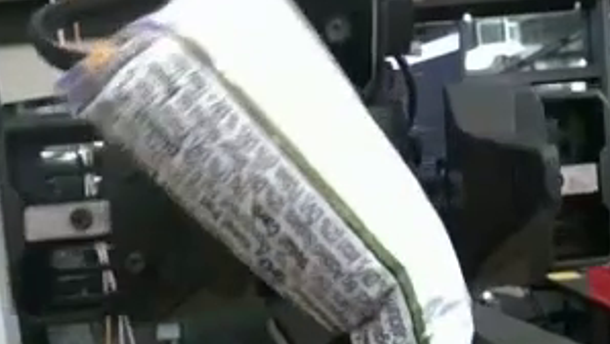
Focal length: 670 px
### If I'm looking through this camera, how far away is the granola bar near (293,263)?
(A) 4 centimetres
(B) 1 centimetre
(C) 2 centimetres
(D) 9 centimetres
D

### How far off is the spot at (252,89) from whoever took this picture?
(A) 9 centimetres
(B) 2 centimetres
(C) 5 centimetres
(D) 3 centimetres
A

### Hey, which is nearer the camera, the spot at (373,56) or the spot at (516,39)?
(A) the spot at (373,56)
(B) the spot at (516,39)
A

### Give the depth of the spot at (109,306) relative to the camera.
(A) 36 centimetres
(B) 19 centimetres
B

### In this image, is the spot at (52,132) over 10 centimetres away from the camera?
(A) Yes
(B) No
A

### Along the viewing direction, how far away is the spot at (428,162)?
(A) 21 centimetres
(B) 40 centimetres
A

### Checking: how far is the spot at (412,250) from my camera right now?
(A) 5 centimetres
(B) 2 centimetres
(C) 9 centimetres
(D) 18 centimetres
C

